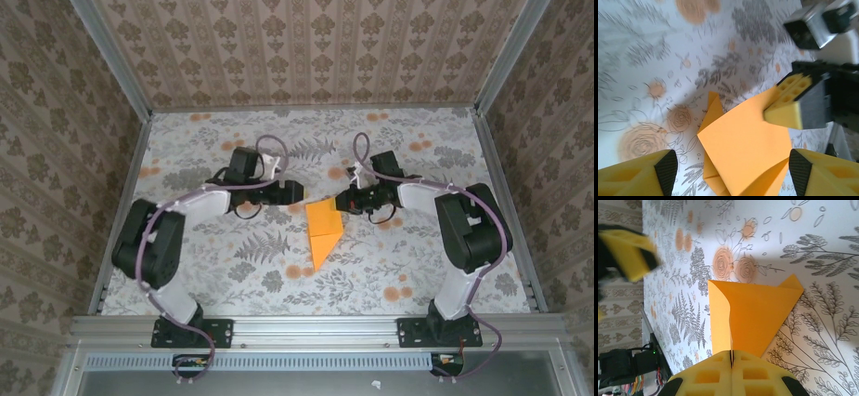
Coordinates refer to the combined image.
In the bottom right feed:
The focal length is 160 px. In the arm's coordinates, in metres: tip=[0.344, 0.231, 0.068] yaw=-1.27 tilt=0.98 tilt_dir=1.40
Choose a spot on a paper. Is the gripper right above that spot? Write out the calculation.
Paper: at (761, 315)
Where the gripper would land: (787, 338)
Gap right in the picture ≈ -0.009 m
Gap up in the picture ≈ 0.021 m
Picture right, in the arm's axes = (cos(yaw), sin(yaw)) = (cos(-1.27), sin(-1.27)) = (0.296, -0.955)
Picture up, in the arm's axes = (-sin(yaw), cos(yaw)) = (0.955, 0.296)
Move = gap right · picture right + gap up · picture up = -0.009 · (0.296, -0.955) + 0.021 · (0.955, 0.296) = (0.017, 0.015) m
Target = tip + move = (0.344, 0.231) + (0.017, 0.015) = (0.361, 0.246) m
Distance to move = √(0.017² + 0.015²) = 0.023 m
Lined up (within 0.02 m)? 0.023 ≥ 0.02, so no
